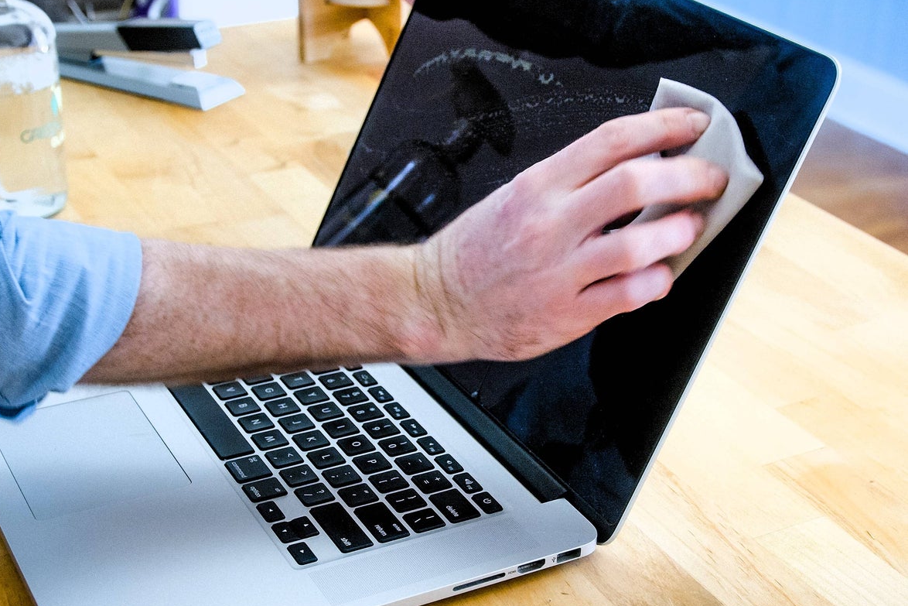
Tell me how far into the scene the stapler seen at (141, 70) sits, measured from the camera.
Close to 1290 millimetres.

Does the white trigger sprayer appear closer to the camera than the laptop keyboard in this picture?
no

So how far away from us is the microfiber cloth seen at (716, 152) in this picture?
It's about 758 millimetres away.

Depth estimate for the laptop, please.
Roughly 838 millimetres from the viewpoint.

